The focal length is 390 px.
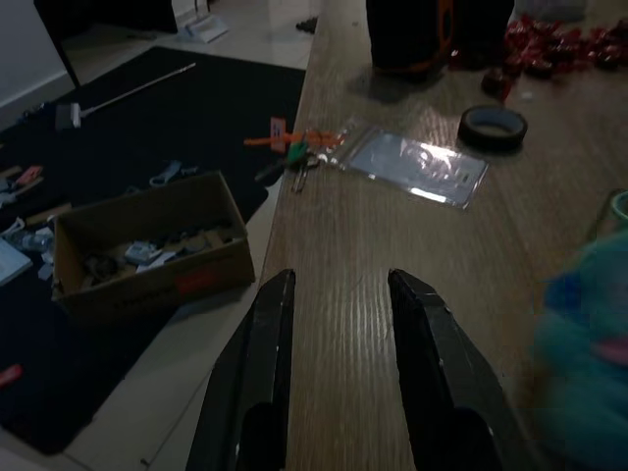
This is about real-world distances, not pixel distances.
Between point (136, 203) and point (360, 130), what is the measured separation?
873 mm

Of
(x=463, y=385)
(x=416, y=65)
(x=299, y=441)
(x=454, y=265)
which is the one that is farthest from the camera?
(x=416, y=65)

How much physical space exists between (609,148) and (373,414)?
26.8 centimetres

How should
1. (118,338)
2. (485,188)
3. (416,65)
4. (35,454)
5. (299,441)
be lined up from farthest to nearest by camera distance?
(118,338), (35,454), (416,65), (485,188), (299,441)

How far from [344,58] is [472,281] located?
0.949 ft

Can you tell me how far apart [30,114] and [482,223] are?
1.744 m

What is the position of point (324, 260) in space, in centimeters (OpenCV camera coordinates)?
(0.4, 1.3, 22.0)

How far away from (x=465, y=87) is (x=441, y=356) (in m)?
0.345

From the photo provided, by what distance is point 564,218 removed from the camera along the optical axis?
0.791 ft

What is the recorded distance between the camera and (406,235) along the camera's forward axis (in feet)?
0.765

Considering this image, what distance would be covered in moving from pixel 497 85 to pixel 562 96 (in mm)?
59

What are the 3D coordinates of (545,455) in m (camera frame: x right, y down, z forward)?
(0.085, 0.083, 0.149)

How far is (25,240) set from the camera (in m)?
1.076

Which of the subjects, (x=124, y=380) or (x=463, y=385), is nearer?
(x=463, y=385)

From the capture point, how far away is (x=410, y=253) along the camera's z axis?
223mm

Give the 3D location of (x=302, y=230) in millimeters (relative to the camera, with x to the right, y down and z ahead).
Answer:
(-9, -4, 237)

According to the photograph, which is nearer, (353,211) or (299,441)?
(299,441)

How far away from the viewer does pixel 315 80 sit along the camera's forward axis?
0.372 metres

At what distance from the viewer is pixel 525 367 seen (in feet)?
0.576

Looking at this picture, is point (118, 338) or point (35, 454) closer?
point (35, 454)

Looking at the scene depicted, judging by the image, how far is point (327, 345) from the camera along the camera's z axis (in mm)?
185

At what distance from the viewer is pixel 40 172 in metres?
1.264

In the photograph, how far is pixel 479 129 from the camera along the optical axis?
0.975ft
